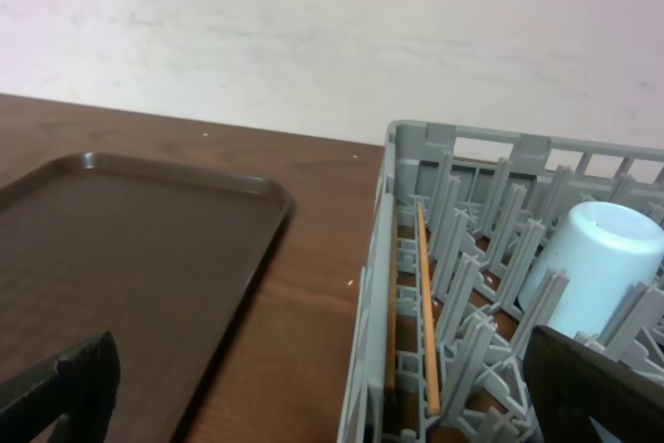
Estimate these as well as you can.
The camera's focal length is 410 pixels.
axial distance tip to the pale cup at (600, 267) (inches) = 5.8
